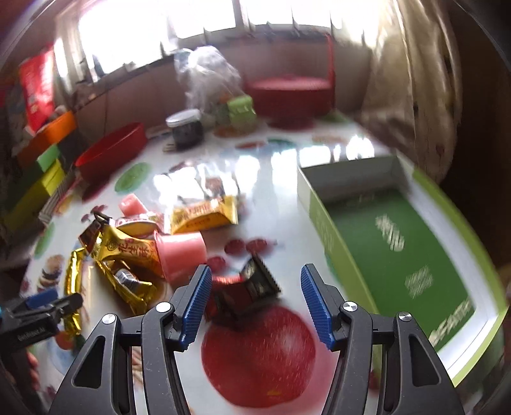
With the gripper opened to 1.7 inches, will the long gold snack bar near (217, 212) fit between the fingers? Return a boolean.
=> True
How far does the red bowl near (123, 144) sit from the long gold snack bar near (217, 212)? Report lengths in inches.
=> Looks like 13.3 inches.
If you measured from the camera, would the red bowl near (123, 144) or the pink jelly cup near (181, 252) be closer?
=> The pink jelly cup is closer to the camera.
